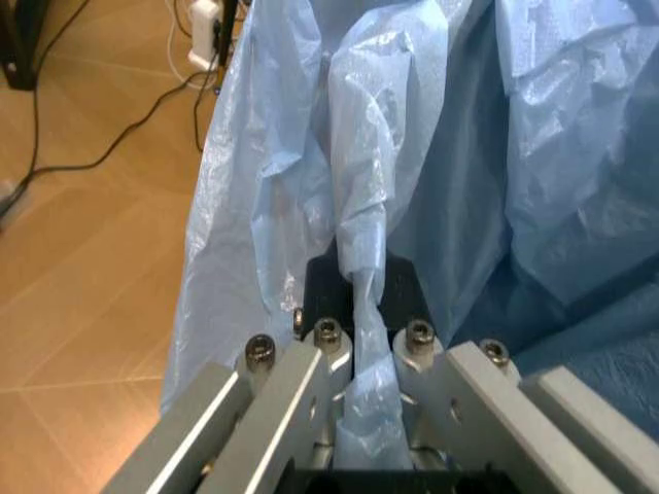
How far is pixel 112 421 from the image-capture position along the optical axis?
2.223ft

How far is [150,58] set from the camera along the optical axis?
1.12m

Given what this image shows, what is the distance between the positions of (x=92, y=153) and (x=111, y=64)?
296mm

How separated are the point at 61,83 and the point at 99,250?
463 mm

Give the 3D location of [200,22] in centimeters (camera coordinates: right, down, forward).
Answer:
(-41.4, -56.4, 108.4)

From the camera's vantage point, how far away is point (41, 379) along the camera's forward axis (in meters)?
0.67

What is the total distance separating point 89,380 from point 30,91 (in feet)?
2.23

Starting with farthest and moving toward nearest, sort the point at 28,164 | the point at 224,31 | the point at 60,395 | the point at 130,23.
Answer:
the point at 130,23, the point at 224,31, the point at 28,164, the point at 60,395

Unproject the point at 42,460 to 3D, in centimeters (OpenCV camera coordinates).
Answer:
(-53.1, 29.2, 62.2)

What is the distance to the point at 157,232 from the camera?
87.8 centimetres

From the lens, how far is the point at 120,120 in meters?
0.98

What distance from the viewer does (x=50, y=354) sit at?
0.69 m

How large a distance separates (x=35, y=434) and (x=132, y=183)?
49.0 centimetres

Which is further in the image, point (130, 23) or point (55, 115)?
point (130, 23)

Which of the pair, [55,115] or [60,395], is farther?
[55,115]

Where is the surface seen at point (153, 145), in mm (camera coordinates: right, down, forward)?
(-514, -237, 987)

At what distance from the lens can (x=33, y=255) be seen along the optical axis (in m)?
0.76

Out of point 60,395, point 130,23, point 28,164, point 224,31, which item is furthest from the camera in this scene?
point 130,23

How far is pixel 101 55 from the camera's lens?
3.501ft

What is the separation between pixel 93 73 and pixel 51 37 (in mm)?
160

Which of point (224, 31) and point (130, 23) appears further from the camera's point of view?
point (130, 23)

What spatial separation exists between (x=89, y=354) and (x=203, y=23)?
822 mm

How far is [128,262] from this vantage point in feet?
2.69
